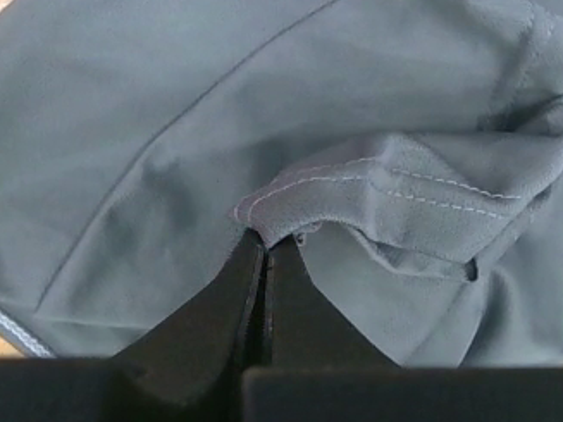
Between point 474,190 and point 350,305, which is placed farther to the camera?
point 350,305

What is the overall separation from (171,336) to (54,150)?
0.474 feet

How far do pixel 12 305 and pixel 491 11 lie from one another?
7.26 inches

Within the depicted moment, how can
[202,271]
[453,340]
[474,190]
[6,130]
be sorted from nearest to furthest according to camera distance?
1. [474,190]
2. [6,130]
3. [202,271]
4. [453,340]

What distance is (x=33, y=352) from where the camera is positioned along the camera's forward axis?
0.805ft

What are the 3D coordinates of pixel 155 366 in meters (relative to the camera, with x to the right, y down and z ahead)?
(-0.014, 0.017, 0.078)

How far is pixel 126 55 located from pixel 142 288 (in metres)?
0.08

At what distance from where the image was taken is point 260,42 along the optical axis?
0.21m

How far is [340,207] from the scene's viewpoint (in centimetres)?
16.1

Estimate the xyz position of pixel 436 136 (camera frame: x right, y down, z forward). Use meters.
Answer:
(0.047, -0.023, 0.204)

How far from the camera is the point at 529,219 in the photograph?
23.4 centimetres

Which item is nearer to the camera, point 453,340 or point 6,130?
point 6,130

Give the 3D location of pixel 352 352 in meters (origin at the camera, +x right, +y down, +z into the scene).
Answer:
(0.009, 0.017, 0.083)

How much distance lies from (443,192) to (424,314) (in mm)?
81

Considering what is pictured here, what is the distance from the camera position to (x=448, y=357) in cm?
25.3

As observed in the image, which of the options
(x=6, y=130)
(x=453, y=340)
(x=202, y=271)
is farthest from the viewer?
(x=453, y=340)

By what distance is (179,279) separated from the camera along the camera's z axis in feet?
0.76

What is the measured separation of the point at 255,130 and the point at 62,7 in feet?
0.23

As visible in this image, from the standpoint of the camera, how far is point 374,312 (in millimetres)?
242

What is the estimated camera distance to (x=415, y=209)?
0.18 m

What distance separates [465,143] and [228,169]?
0.08 meters

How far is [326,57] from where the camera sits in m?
0.21

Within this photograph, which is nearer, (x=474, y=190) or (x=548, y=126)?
(x=474, y=190)
